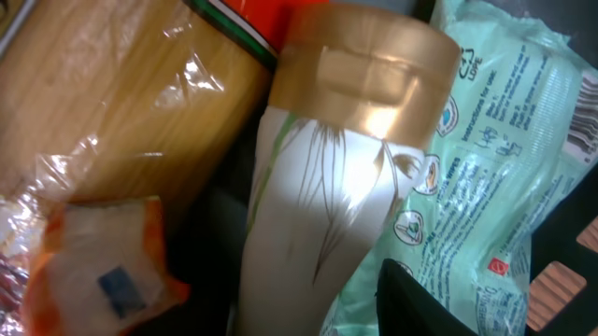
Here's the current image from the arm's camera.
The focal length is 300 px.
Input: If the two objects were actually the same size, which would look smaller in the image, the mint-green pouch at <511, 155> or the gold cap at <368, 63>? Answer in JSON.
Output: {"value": "the mint-green pouch"}
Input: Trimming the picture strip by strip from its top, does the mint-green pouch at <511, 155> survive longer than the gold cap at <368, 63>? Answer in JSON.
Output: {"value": "yes"}
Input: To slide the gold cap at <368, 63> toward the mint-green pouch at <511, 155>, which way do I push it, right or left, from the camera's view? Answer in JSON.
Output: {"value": "right"}
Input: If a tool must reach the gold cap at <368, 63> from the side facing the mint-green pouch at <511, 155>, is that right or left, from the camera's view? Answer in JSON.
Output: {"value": "right"}
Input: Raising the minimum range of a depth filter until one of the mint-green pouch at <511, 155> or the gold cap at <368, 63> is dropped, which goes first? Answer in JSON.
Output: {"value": "the gold cap"}
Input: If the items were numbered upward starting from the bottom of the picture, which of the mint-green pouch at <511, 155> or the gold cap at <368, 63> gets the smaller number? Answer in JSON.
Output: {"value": "the mint-green pouch"}
